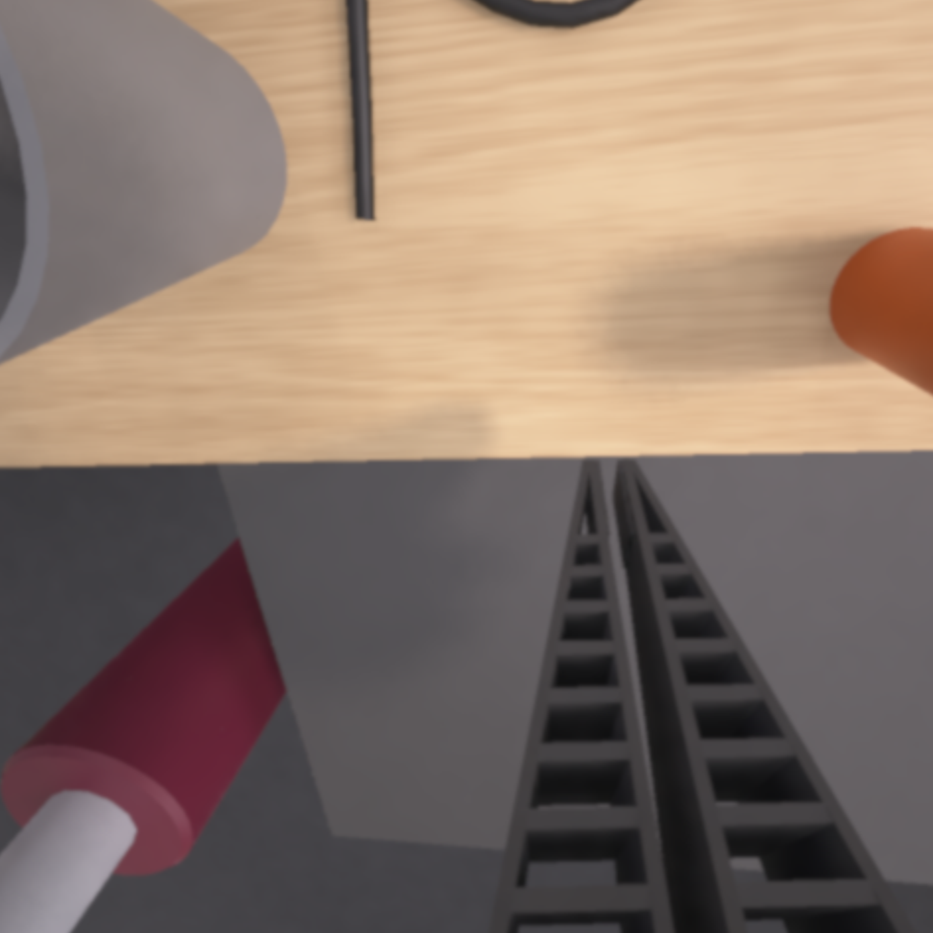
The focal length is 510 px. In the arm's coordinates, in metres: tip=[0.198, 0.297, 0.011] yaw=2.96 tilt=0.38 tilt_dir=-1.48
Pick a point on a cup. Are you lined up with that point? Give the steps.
Cup: pixel (105, 143)
Going straight down, the gripper lands at: (601, 400)
Offset right in the picture ≈ -0.077 m
Offset up in the picture ≈ 0.066 m
Picture right, in the arm's axes = (cos(yaw), sin(yaw)) = (cos(2.96), sin(2.96)) = (-0.984, 0.181)
Picture up, in the arm's axes = (-sin(yaw), cos(yaw)) = (-0.181, -0.984)
Move = offset right × picture right + offset up × picture up = -0.077 × (-0.984, 0.181) + 0.066 × (-0.181, -0.984) = (0.064, -0.079) m
New position = tip + move = (0.198, 0.297) + (0.064, -0.079) = (0.262, 0.218) m
Distance to move = √(0.064² + (-0.079)²) = 0.102 m
Lined up (within 0.02 m)? 0.102 ≥ 0.02, so no
